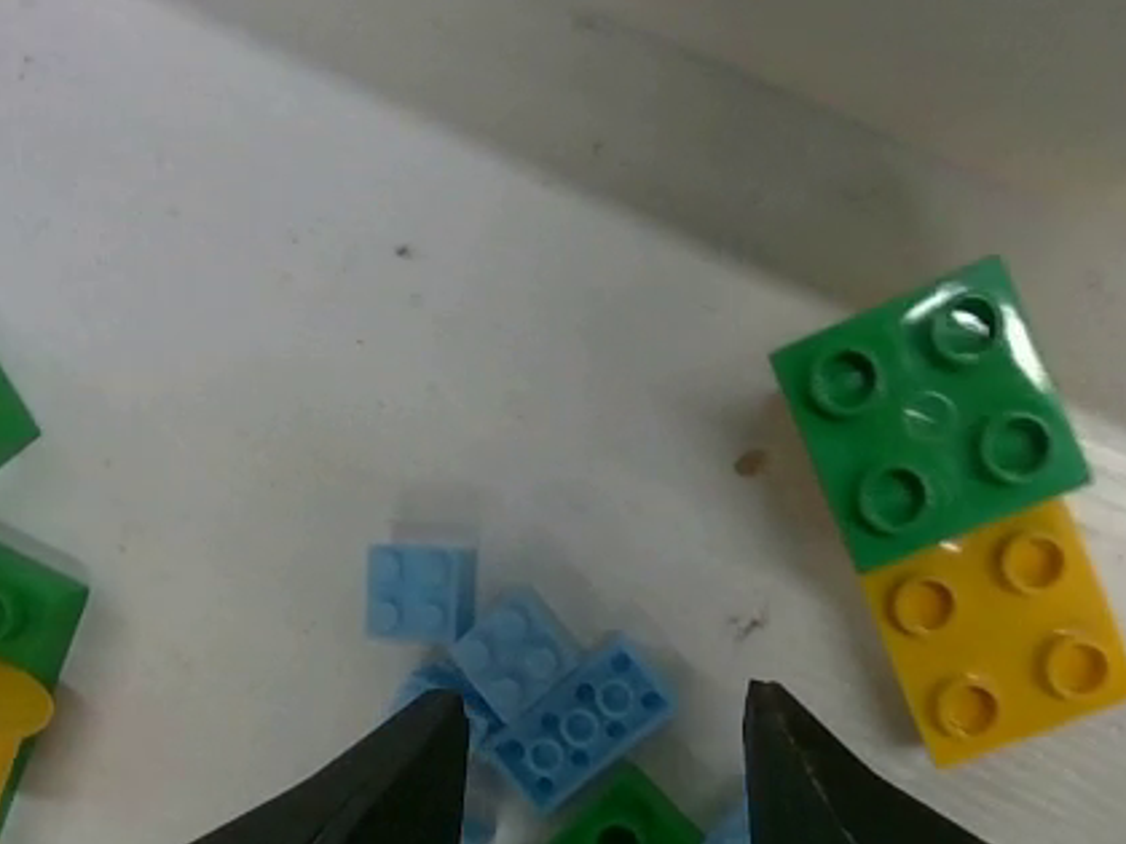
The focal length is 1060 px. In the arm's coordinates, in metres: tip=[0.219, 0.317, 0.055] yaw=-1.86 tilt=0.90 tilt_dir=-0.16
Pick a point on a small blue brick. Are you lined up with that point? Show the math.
Small blue brick: pixel (615, 700)
Spot straight below the gripper: (635, 691)
Offset right in the image ≈ -0.003 m
Offset up in the image ≈ -0.002 m
Image right, in the arm's axes = (cos(yaw), sin(yaw)) = (cos(-1.86), sin(-1.86)) = (-0.285, -0.958)
Image up, in the arm's axes = (-sin(yaw), cos(yaw)) = (0.958, -0.285)
Move = offset right × image right + offset up × image up = -0.003 × (-0.285, -0.958) + (-0.002) × (0.958, -0.285) = (-0.001, 0.003) m
Target = tip + move = (0.219, 0.317) + (-0.001, 0.003) = (0.218, 0.320) m
Length of the move = √((-0.001)² + 0.003²) = 0.003 m
Lined up (within 0.02 m)? 0.003 < 0.02, so yes
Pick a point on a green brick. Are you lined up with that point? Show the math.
Green brick: pixel (923, 405)
Spot straight below the gripper: (635, 691)
Offset right in the image ≈ 0.044 m
Offset up in the image ≈ 0.039 m
Image right, in the arm's axes = (cos(yaw), sin(yaw)) = (cos(-1.86), sin(-1.86)) = (-0.285, -0.958)
Image up, in the arm's axes = (-sin(yaw), cos(yaw)) = (0.958, -0.285)
Move = offset right × image right + offset up × image up = 0.044 × (-0.285, -0.958) + 0.039 × (0.958, -0.285) = (0.025, -0.053) m
Target = tip + move = (0.219, 0.317) + (0.025, -0.053) = (0.244, 0.264) m
Length of the move = √(0.025² + (-0.053)²) = 0.059 m
Lined up (within 0.02 m)? 0.059 ≥ 0.02, so no
